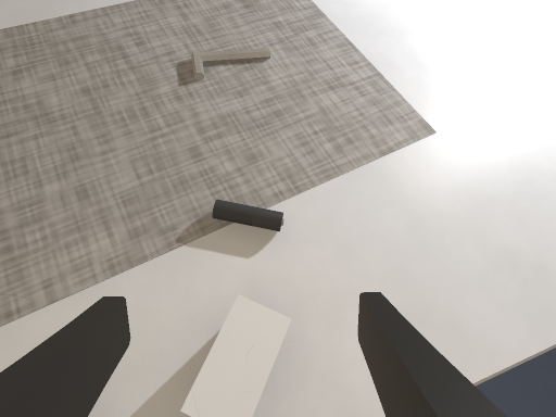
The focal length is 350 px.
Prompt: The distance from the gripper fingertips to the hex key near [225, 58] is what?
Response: 0.290 metres

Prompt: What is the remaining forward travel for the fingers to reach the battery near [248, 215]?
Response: 0.137 metres

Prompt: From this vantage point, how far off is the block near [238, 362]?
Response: 0.177 metres

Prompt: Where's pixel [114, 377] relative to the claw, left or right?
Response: left

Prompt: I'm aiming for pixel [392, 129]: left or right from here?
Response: right

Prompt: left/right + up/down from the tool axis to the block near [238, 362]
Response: left by 0.008 metres, down by 0.056 metres

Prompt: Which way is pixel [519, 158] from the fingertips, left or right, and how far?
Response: right by 0.232 metres

